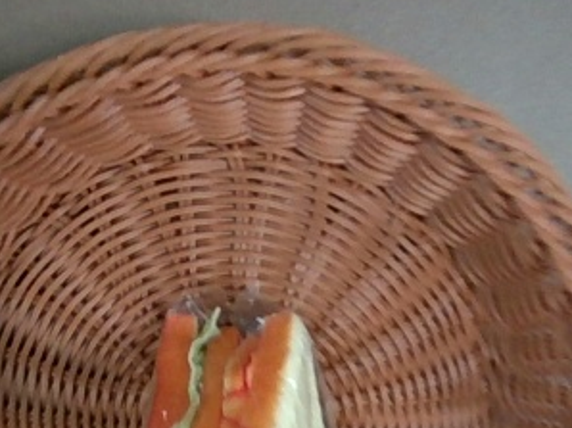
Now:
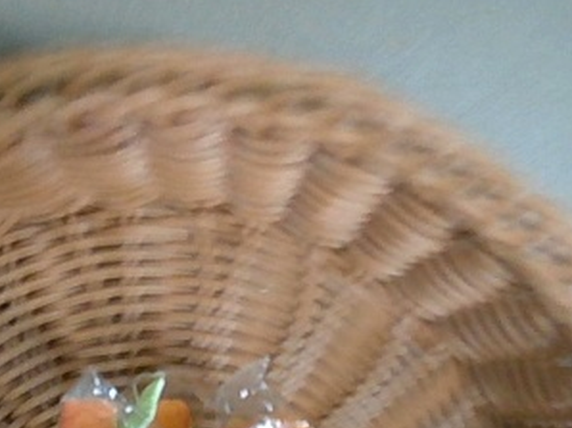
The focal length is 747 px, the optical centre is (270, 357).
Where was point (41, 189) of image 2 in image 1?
[115, 137]
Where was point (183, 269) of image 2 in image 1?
[224, 191]
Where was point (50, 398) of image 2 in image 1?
[135, 298]
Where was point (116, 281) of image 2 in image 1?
[175, 204]
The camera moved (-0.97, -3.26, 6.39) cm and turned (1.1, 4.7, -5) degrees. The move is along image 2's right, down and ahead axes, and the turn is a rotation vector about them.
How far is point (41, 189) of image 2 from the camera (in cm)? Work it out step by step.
Match in image 1: (115, 137)
Lens distortion: small
Corrected for the turn = (115, 137) rotated by (-1.1, -4.7, 5) degrees = (71, 133)
Shift in y = 133 − 189 = -56 px
Pixels from centre = 133 − 357 = -224 px
Depth = (focal length × move down − pixels from centre × move ahead) ÷ shift = (747 × (-3.26) − (-224) × 6.39) ÷ (-56) = (-2435.22 − (-1431.36)) ÷ (-56) = -1003.86 ÷ (-56) = 17.9 cm
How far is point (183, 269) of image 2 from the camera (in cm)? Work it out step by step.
Match in image 1: (224, 191)
Lens distortion: small
Corrected for the turn = (224, 191) rotated by (-1.1, -4.7, 5) degrees = (177, 199)
Shift in y = 199 − 269 = -70 px
Pixels from centre = 199 − 357 = -158 px
Depth = (focal length × move down − pixels from centre × move ahead) ÷ shift = (747 × (-3.26) − (-158) × 6.39) ÷ (-70) = (-2435.22 − (-1009.62)) ÷ (-70) = -1425.6 ÷ (-70) = 20.4 cm
